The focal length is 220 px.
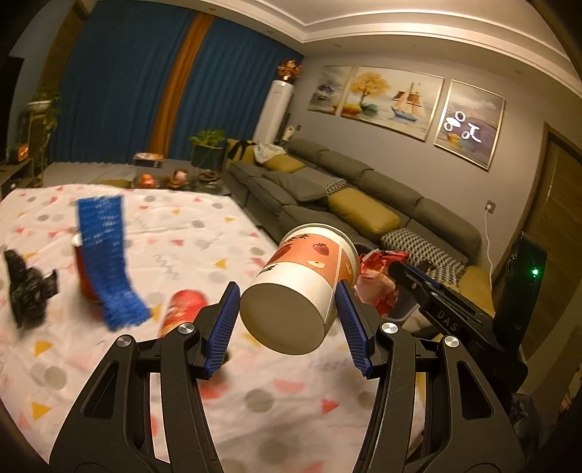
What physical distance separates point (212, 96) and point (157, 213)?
10.034ft

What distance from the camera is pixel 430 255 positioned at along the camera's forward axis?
4.272 feet

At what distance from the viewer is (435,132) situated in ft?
5.401

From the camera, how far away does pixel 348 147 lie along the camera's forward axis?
249.0cm

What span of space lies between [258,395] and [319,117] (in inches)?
127.21

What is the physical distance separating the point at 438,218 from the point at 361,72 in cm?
210.5

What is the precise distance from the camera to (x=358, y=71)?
7.427 feet

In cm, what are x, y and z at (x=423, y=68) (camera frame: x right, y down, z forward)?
(148.1, -180.4, 158.9)

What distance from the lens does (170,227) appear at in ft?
1.397

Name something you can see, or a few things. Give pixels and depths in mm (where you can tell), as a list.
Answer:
- blue foam net sleeve [107,255]
- orange-and-white paper cup [302,287]: 100 mm
- red can [180,309]: 212 mm
- patterned tablecloth [189,233]: 441 mm
- black crumpled bag [27,287]
- red cup [82,273]

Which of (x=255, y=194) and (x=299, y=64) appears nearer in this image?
(x=255, y=194)

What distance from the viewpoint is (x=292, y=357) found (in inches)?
10.41

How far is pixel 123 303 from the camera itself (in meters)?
0.210

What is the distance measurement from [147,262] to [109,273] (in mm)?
115

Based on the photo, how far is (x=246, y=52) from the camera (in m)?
2.525

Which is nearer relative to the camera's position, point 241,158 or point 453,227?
point 453,227

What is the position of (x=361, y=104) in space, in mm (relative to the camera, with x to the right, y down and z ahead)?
(886, -1550, 2284)

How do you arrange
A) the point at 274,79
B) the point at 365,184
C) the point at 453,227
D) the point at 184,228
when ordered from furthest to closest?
1. the point at 274,79
2. the point at 365,184
3. the point at 453,227
4. the point at 184,228
